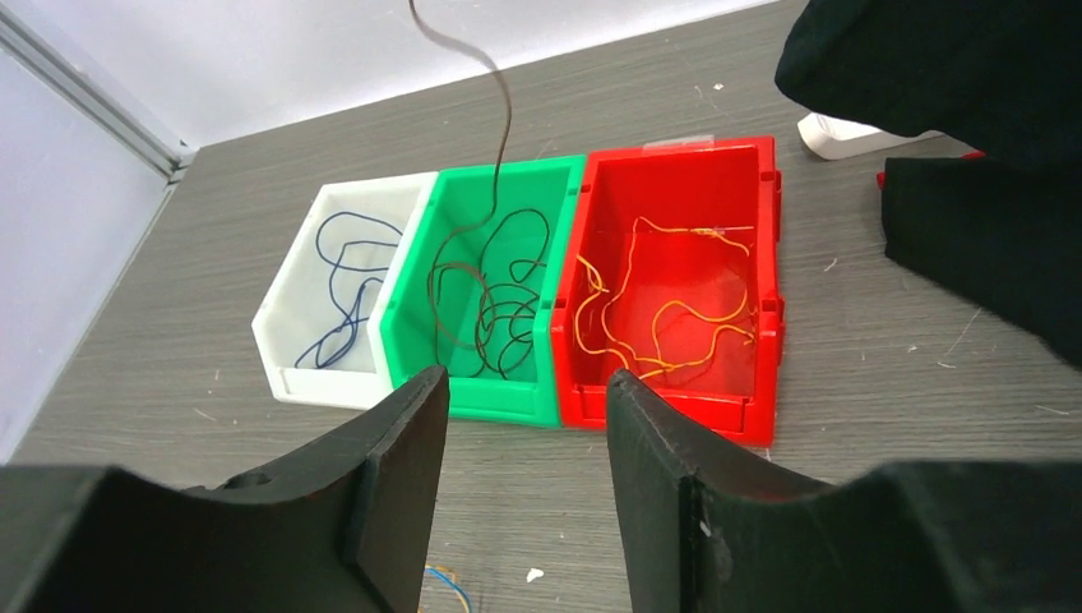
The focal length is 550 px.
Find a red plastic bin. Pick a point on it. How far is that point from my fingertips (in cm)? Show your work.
Where the fingertips would meet: at (523, 380), depth ≈ 14.9 cm
Red plastic bin: at (697, 185), depth ≈ 37.3 cm
Ahead = object depth − fingertip depth = 37.3 − 14.9 = 22.4 cm
Right of the fingertips ≈ 11.3 cm
Down from the fingertips ≈ -10.4 cm
Distance = √(ahead² + right² + down²) = √(22.4² + 11.3² + (-10.4)²) = 27.2 cm
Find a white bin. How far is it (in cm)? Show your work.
Position in the image: (299, 316)
Edge pixels: (311, 403), (359, 181)
Span in pixels = √((359 − 311)² + (403 − 181)²) = 227 px
Real span ≈ 18.4 cm
Distance from the camera = focal length × real span / span in pixels = 550 × 18.4 / 227 = 44.6 cm
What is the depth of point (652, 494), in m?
0.09
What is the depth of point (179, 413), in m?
0.51
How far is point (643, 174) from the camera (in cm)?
37.5
